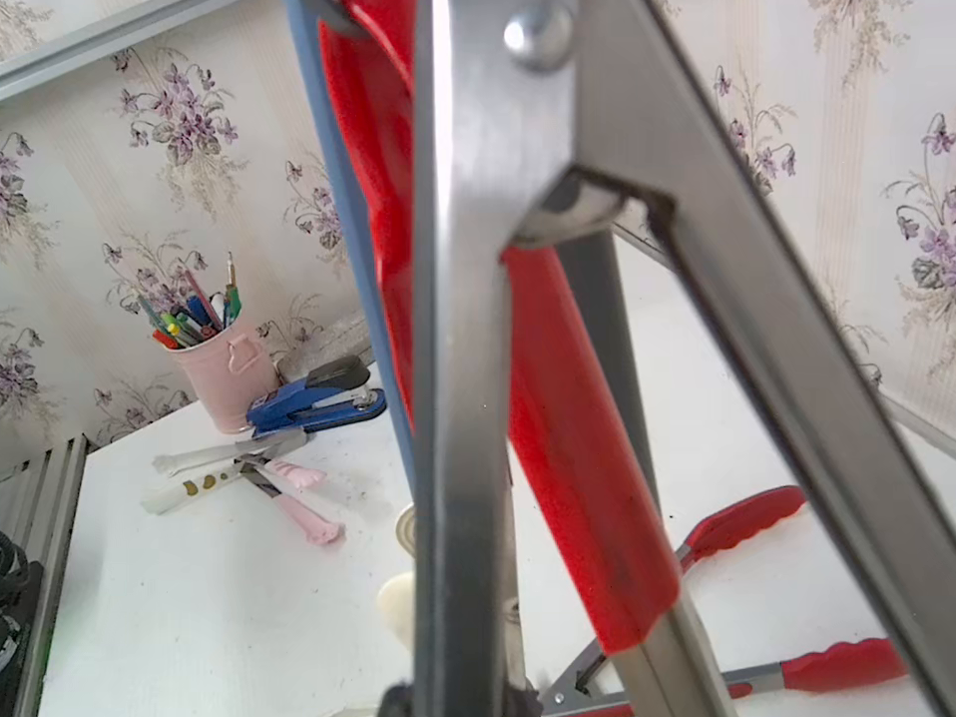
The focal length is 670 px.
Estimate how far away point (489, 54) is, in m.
0.067
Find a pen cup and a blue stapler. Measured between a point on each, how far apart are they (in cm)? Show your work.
Pen cup: pixel (230, 370), depth ≈ 72.6 cm
Blue stapler: pixel (329, 400), depth ≈ 72.8 cm
Difference across the image ≈ 11.2 cm
Depth difference = 72.8 − 72.6 = 0.2 cm
Total distance = √(difference across the image² + depth difference²) = √(11.2² + 0.2²) = 11.2 cm
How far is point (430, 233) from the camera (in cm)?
6.9
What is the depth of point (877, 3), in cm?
45.8
